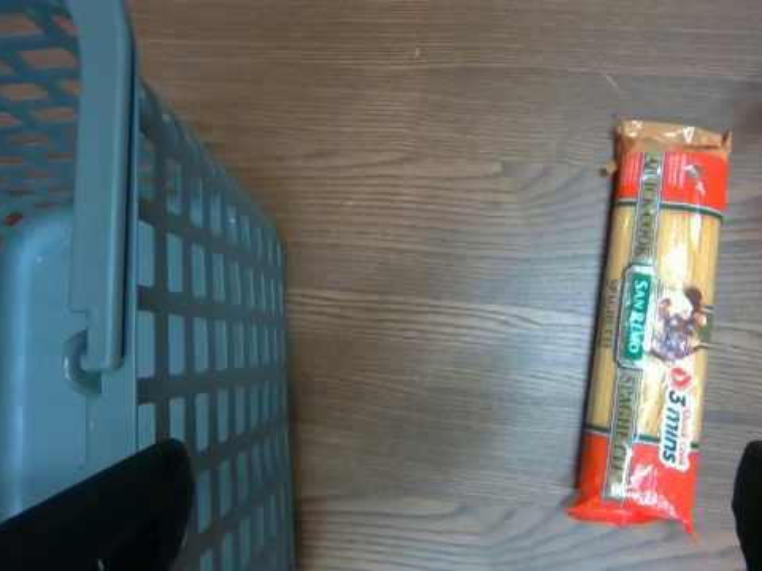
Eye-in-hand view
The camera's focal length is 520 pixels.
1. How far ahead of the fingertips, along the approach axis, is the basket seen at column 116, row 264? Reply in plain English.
About 8.0 centimetres, forward only.
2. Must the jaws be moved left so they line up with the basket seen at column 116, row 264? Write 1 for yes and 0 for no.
1
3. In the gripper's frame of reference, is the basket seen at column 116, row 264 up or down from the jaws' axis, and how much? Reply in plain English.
Estimate: 0.6 centimetres up.
